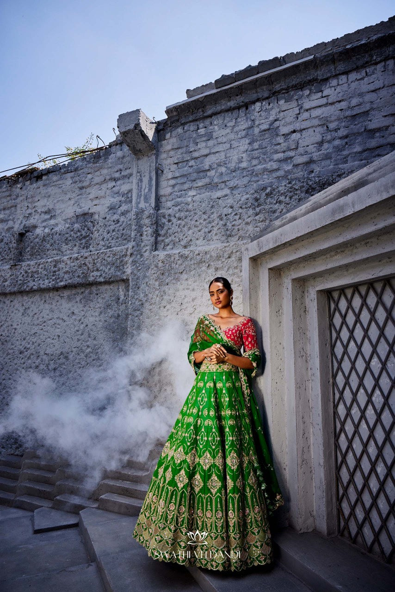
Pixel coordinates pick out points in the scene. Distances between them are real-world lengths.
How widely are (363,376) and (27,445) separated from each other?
191 inches

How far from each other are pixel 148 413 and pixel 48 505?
1.47m

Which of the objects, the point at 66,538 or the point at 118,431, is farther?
the point at 118,431

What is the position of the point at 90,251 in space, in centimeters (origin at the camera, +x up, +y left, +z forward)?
(68, 164, 564)

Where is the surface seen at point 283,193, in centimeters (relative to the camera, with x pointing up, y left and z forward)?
(120, -100, 429)

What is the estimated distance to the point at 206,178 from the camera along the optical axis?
4875mm

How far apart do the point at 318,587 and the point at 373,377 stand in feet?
4.15

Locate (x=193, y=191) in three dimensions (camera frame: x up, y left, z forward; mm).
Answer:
(1405, 59, 4961)

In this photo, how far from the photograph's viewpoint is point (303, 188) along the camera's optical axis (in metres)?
4.18

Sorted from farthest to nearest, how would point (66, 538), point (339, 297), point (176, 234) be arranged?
1. point (176, 234)
2. point (66, 538)
3. point (339, 297)

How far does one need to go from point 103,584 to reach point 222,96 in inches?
206

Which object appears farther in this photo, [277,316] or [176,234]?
[176,234]

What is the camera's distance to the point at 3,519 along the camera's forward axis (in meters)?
3.92

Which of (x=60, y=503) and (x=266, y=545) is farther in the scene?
(x=60, y=503)

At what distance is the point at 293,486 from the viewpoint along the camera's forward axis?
9.08 feet

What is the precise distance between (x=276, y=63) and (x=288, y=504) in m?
4.73

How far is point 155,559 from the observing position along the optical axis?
2412 millimetres

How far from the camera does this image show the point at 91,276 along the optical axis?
5.47 meters

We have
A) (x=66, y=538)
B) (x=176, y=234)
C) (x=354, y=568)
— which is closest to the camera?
(x=354, y=568)

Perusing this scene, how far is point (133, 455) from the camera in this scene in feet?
14.0

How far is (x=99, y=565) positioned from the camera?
2.69 m

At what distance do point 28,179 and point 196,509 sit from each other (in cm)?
617

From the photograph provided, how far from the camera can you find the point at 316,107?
14.0ft
